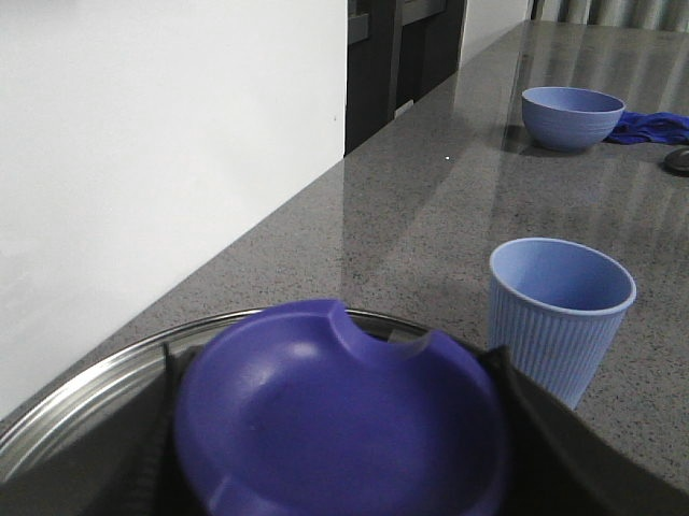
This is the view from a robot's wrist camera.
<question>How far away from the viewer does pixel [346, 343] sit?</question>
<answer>10.0 centimeters, roughly.</answer>
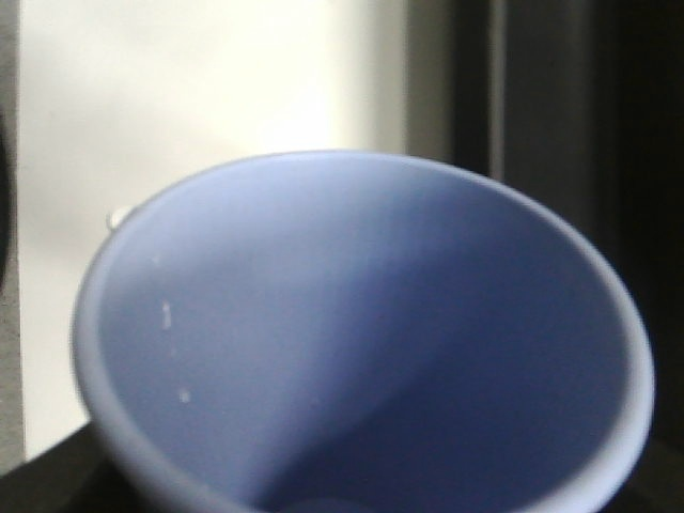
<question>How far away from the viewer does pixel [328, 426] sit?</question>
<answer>13.8 centimeters, roughly.</answer>
